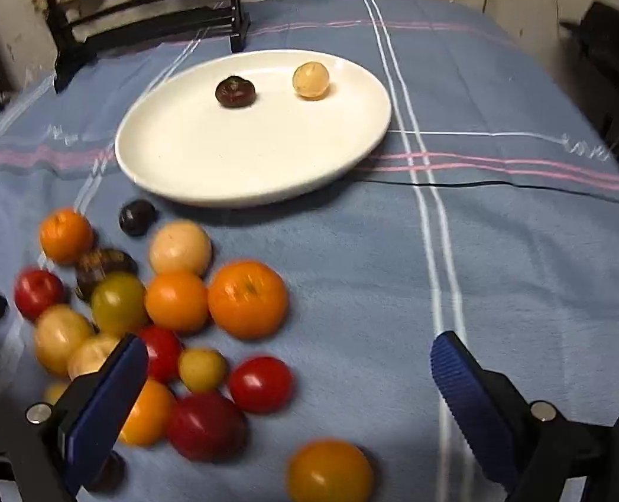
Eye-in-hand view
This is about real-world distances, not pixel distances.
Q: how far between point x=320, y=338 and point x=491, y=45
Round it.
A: 49cm
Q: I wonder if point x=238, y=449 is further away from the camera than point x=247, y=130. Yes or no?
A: no
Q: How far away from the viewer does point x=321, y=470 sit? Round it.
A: 14cm
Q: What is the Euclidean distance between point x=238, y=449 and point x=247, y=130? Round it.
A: 28cm
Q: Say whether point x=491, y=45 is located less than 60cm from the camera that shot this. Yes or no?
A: yes
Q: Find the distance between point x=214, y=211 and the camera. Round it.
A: 28cm
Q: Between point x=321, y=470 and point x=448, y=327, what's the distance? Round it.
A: 11cm
